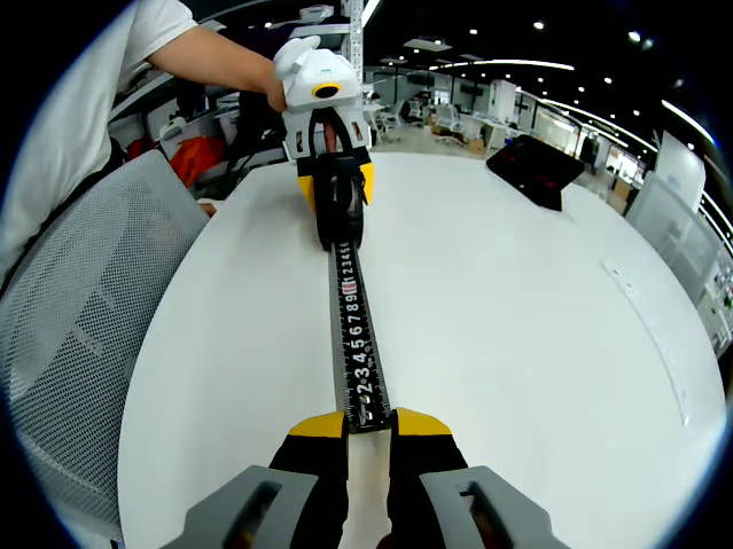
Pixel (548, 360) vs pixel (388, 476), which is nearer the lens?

Pixel (388, 476).

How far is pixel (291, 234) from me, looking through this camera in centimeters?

About 26.4 cm.

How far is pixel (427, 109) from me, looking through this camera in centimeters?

About 419.3 cm.

